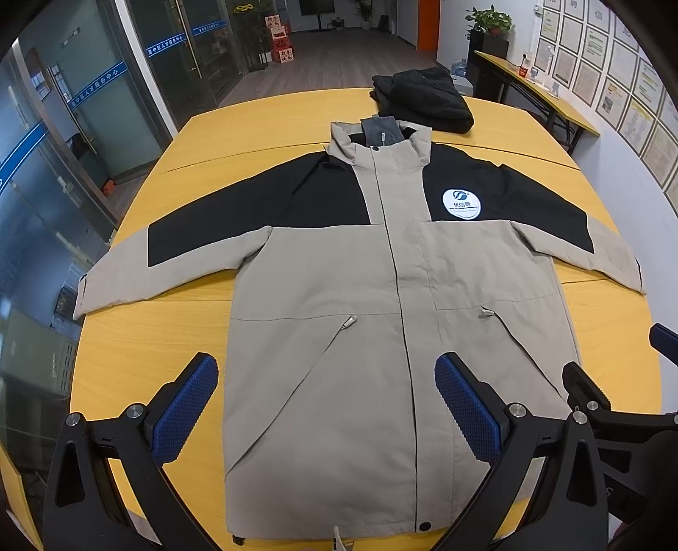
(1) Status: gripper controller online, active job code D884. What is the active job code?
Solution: The active job code is D884.
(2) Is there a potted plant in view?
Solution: Yes, there is a green potted plant in the background.
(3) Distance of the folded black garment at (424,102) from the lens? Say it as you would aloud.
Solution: Fifty-two centimetres
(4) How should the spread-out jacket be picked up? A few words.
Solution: Grip the fabric gently, avoiding the zippers.
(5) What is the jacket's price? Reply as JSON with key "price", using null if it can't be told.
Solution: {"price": null}
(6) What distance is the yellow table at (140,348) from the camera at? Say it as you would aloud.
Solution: Thirty-four centimetres
